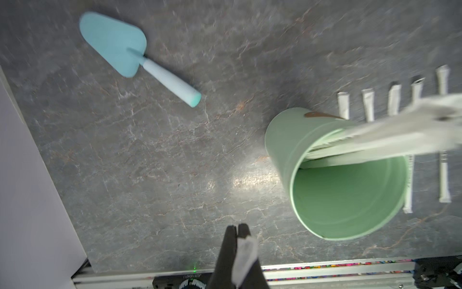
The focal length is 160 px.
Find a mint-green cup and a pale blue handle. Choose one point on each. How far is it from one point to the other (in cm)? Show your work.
Mint-green cup: at (345, 200), depth ~ 19.0 cm
Pale blue handle: at (167, 78), depth ~ 25.5 cm
Gap in the image plane ~ 28.2 cm
Depth gap = 25.5 - 19.0 = 6.5 cm
Straight-line distance = sqrt(gap in the image plane**2 + depth gap**2) = sqrt(28.2**2 + 6.5**2) = 28.9 cm
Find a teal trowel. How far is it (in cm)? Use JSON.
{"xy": [117, 39], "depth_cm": 25.9}
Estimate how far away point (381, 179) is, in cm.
16.3
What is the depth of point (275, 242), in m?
0.359
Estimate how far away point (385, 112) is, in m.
0.276
